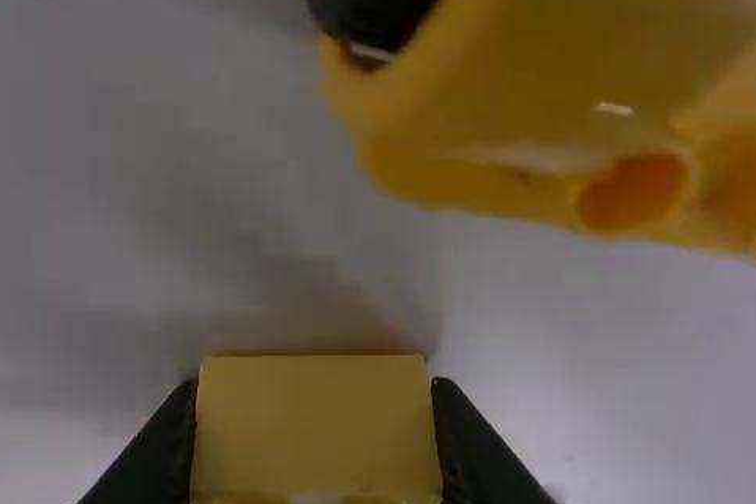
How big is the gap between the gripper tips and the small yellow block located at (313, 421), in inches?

0.6 inches.

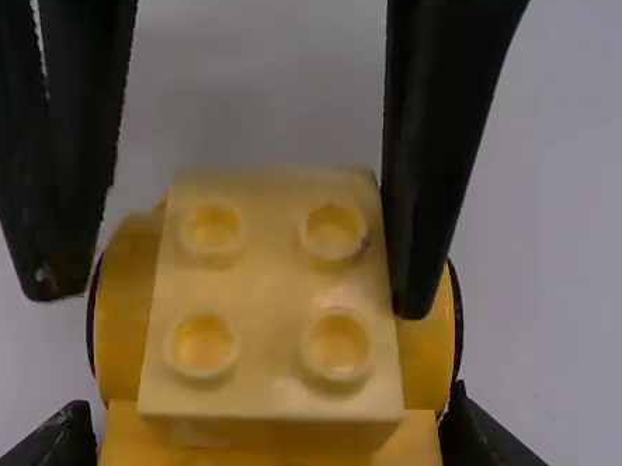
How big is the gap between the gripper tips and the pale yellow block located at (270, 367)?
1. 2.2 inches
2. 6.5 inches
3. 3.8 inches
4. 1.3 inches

4.

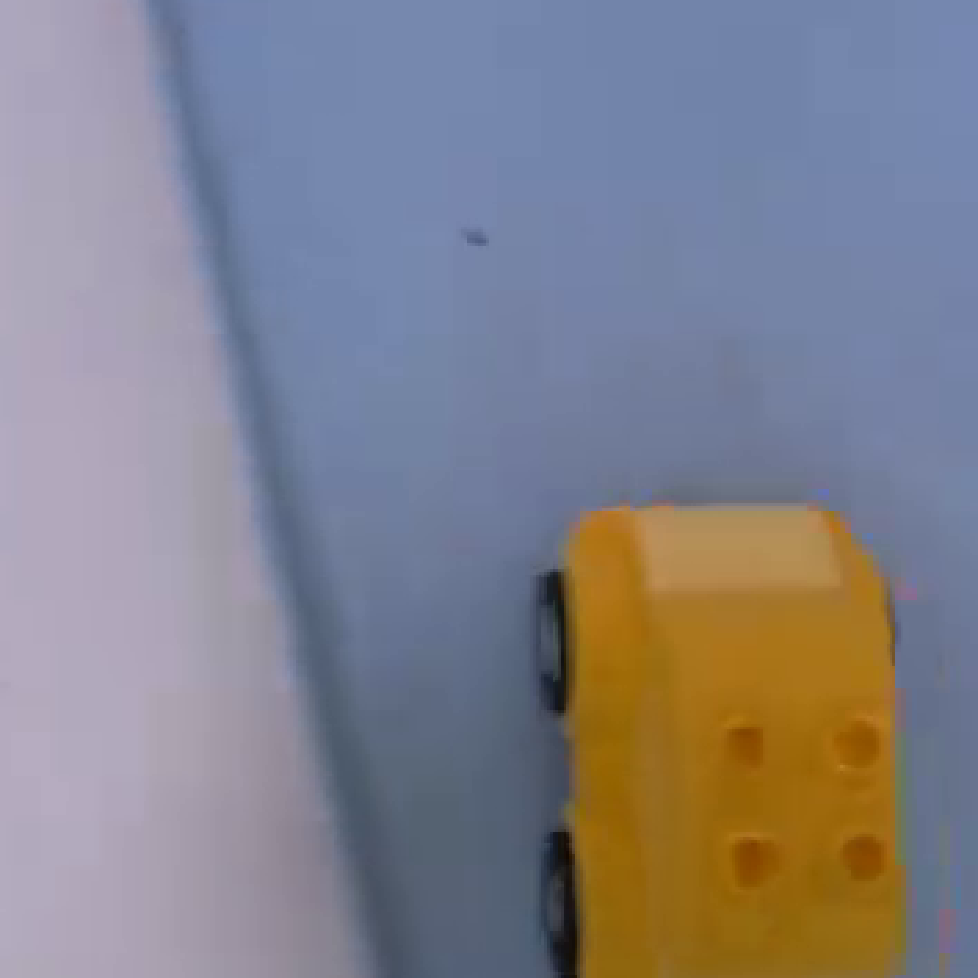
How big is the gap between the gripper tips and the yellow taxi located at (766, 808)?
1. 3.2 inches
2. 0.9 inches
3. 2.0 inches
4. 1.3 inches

1.

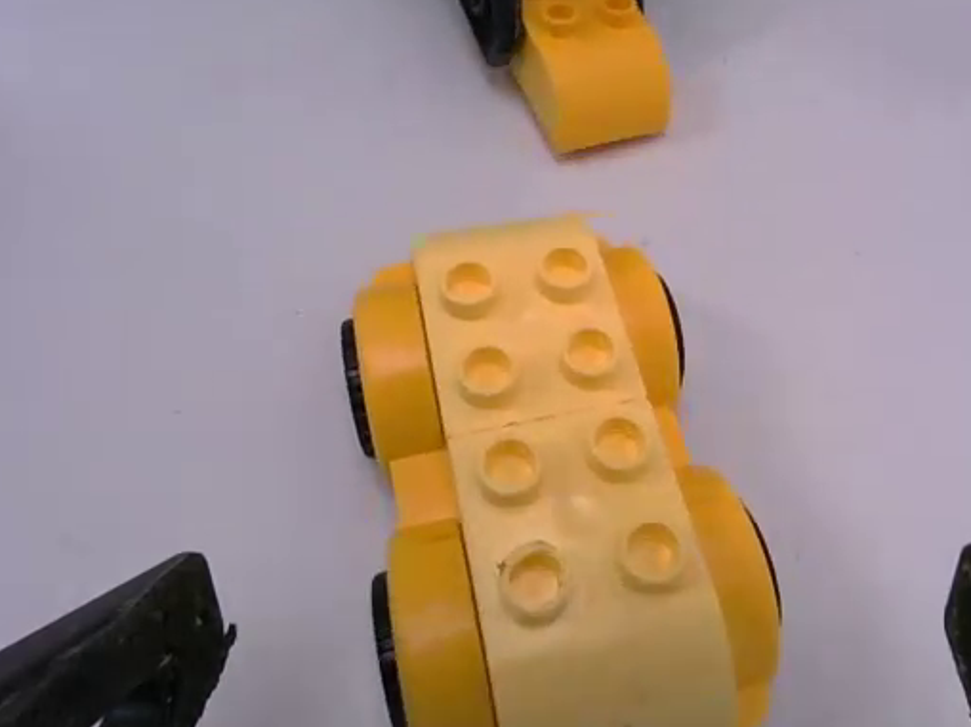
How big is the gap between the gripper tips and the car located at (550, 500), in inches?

0.6 inches.

